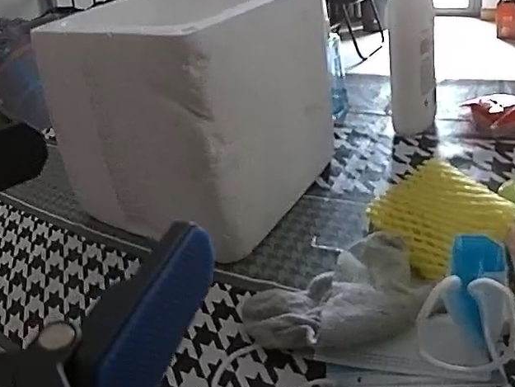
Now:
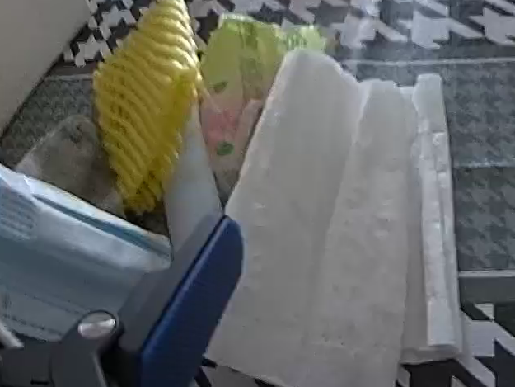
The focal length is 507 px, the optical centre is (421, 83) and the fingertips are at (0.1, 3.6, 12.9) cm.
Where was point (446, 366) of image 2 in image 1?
out of view
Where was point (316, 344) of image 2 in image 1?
out of view
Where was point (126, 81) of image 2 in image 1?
[415, 212]
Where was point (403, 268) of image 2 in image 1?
out of view
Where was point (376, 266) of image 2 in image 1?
out of view
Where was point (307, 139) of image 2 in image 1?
out of view
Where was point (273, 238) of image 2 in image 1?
out of view
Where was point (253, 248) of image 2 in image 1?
out of view
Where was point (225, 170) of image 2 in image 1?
out of view
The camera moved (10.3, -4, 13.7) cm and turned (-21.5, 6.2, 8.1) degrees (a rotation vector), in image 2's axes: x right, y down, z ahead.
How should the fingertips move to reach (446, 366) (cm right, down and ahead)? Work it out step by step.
Same point in image 1: out of view, so can't triangulate
Depth ≈ 13.0 cm
Right of the camera ≈ 0.7 cm
Down from the camera ≈ 8.2 cm
From the fingertips = (right, down, depth) - fingertips = (0.7, 8.2, 13.0) - (0.1, 3.6, 12.9) = (0.6, 4.6, 0.1) cm
Would closing now pinch that exact spot? no
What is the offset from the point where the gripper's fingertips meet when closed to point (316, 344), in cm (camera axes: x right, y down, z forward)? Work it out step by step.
Same point in image 1: out of view, so can't triangulate
Depth ≈ 12.4 cm
Right of the camera ≈ -2.9 cm
Down from the camera ≈ 7.2 cm
From the fingertips = (right, down, depth) - fingertips = (-2.9, 7.2, 12.4) - (0.1, 3.6, 12.9) = (-3.0, 3.6, -0.5) cm
Would closing now pinch that exact spot? no
